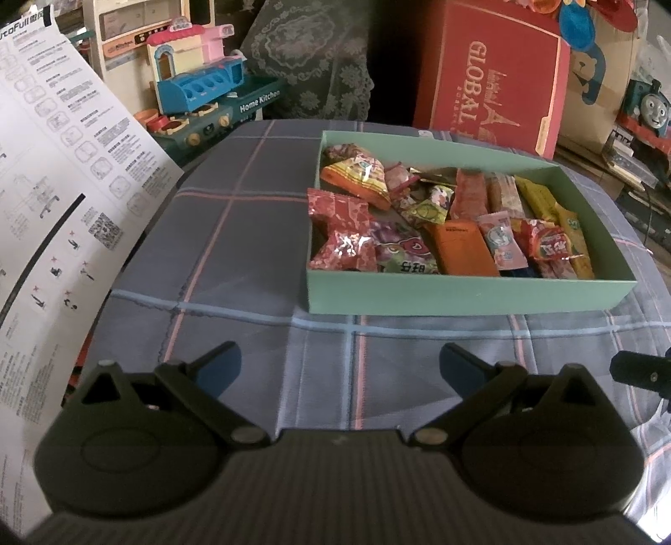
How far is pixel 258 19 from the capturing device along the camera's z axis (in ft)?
2.847

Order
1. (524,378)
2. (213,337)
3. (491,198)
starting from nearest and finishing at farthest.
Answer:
(524,378) → (213,337) → (491,198)

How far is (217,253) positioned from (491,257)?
283 millimetres

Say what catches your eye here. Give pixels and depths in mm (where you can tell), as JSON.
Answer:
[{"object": "grey lace cloth", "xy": [310, 58]}, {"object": "mint green box", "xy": [461, 293], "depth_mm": 246}, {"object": "printed instruction sheet", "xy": [55, 201]}, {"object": "red GLOBAL box", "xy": [490, 79], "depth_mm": 520}, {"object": "orange packet", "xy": [461, 247], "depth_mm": 297}]

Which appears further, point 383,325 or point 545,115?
point 545,115

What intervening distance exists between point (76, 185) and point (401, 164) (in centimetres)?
47.8

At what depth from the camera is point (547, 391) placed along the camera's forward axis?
66mm

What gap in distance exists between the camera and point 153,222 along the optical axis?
17.88 inches

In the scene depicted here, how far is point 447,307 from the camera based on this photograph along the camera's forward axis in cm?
26.2

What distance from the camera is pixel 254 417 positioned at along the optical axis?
8.18 inches

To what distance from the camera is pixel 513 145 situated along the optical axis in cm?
57.5

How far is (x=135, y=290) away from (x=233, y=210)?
15.0 cm

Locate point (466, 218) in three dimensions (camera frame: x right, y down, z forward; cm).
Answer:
(15.2, -5.9, 34.6)

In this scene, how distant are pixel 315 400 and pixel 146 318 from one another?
175 millimetres

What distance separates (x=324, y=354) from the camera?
0.246 metres

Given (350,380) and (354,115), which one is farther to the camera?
(354,115)

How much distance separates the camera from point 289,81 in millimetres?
914

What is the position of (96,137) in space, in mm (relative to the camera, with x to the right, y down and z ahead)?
(-399, -217, 366)
